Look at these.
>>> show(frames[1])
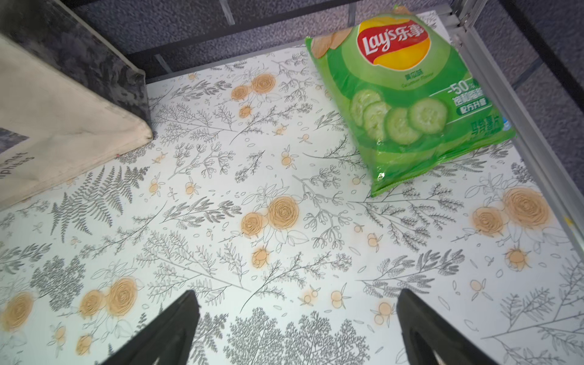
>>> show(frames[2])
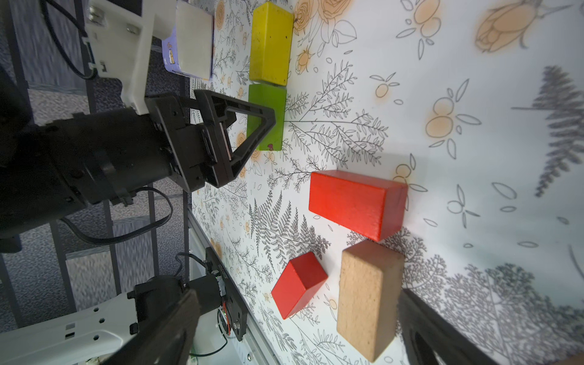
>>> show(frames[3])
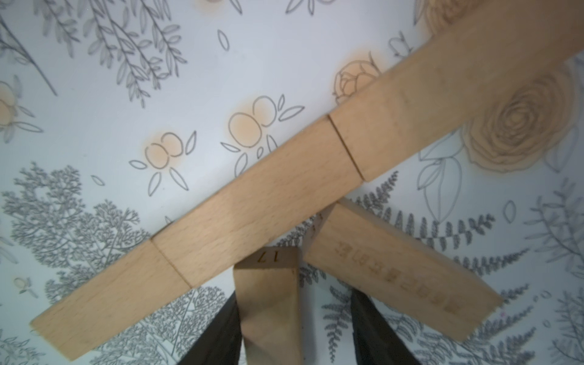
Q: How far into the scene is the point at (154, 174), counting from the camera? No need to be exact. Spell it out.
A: Eighty-four millimetres
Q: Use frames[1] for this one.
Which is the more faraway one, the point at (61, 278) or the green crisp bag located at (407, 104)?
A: The point at (61, 278)
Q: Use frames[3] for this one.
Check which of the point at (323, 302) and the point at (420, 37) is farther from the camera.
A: The point at (323, 302)
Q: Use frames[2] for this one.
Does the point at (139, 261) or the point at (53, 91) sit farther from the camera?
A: The point at (139, 261)
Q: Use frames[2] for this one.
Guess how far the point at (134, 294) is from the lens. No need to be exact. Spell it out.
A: Three hundred nineteen millimetres
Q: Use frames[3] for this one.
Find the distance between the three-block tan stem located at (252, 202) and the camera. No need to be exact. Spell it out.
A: Seventy-one millimetres
